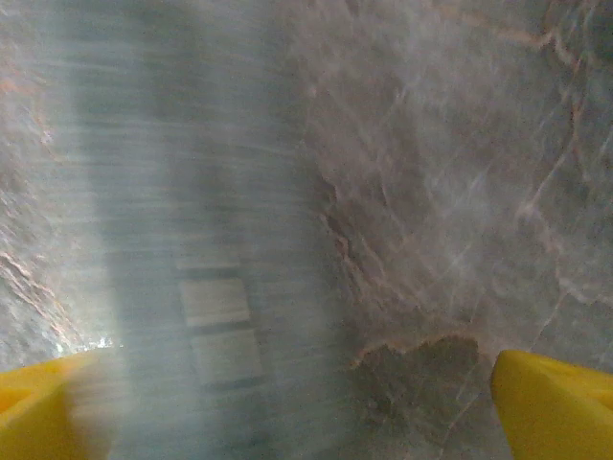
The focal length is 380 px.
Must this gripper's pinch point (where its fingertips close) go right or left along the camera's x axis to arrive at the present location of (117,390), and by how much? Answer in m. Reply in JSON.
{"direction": "left", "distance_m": 0.046}

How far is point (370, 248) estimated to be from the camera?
4.40 inches

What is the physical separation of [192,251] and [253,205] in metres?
0.023

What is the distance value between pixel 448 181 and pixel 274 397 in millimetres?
80

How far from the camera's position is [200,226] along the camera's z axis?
0.370 feet

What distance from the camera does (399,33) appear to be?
115mm

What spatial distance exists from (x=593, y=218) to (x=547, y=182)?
0.017 metres

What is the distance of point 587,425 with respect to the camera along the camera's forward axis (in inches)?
2.51

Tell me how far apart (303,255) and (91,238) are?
0.065 metres

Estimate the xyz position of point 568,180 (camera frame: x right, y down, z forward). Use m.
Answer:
(0.078, -0.014, 0.112)

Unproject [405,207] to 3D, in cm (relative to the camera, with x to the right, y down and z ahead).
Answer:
(2.9, -0.6, 11.2)

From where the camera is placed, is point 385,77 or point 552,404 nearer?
point 552,404

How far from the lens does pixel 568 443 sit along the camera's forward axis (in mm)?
68

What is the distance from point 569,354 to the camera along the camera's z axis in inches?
4.32

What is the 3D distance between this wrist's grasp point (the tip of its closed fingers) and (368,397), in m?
0.028

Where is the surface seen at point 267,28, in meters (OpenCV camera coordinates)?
(-0.013, -0.062, 0.116)

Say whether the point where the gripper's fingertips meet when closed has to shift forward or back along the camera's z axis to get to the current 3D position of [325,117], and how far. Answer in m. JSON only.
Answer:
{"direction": "forward", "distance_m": 0.021}

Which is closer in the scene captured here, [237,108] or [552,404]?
[552,404]

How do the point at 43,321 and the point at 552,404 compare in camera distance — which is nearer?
the point at 552,404

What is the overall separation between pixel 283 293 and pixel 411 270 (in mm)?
39

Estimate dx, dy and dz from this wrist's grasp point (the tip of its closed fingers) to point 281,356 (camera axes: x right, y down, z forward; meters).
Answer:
(-0.009, 0.002, 0.014)

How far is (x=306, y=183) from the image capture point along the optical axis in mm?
113

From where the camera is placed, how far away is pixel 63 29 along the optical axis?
11.7cm

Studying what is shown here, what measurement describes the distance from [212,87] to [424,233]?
0.258ft

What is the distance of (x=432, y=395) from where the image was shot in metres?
0.109
